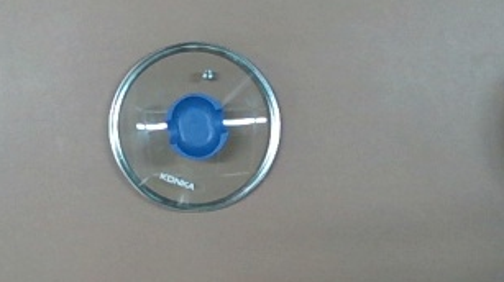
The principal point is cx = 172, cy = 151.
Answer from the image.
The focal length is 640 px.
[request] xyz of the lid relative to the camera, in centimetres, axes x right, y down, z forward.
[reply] (2.2, -2.3, 60.2)
